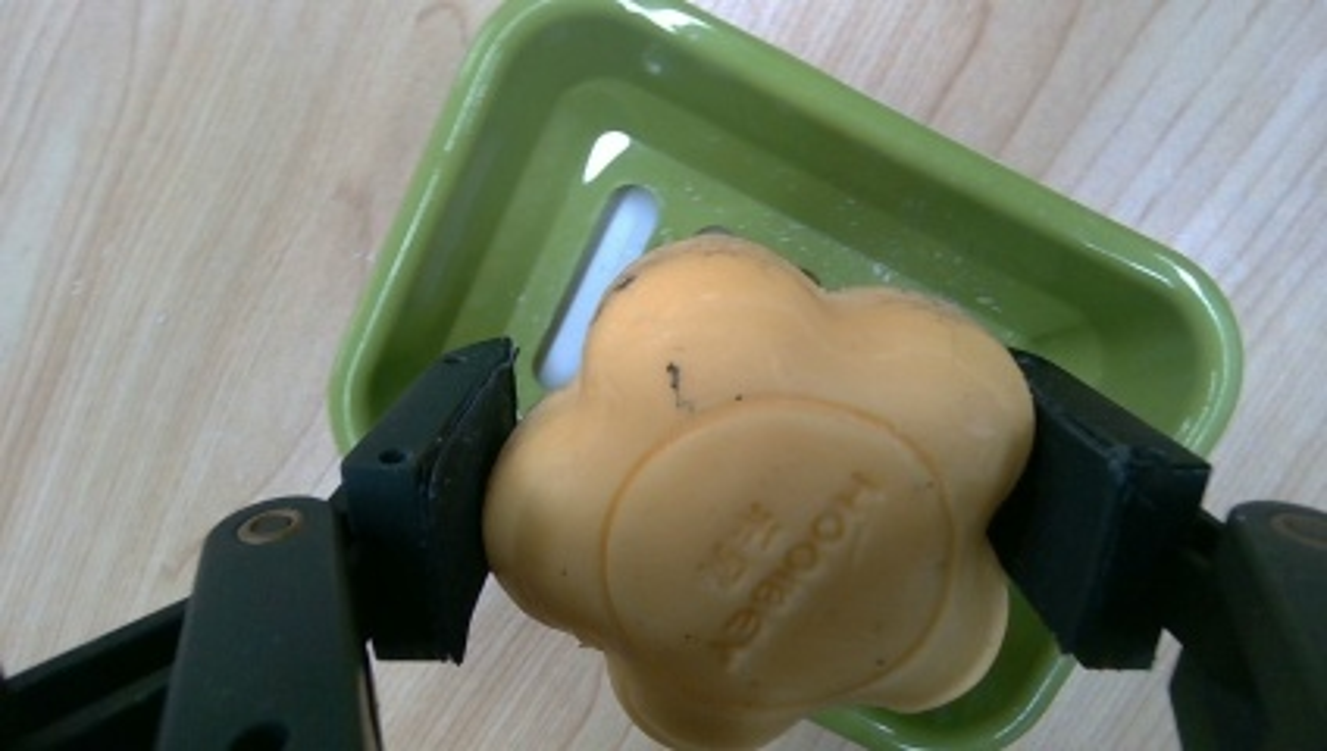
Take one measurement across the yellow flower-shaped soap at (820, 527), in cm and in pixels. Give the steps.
Physical span ≈ 5.4 cm
Edges: (519, 434), (1003, 585)
Apparent span = √((1003 − 519)² + (585 − 434)²) = 507 px
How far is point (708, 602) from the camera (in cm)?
6.3
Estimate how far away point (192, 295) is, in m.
0.143
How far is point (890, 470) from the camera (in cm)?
6.0
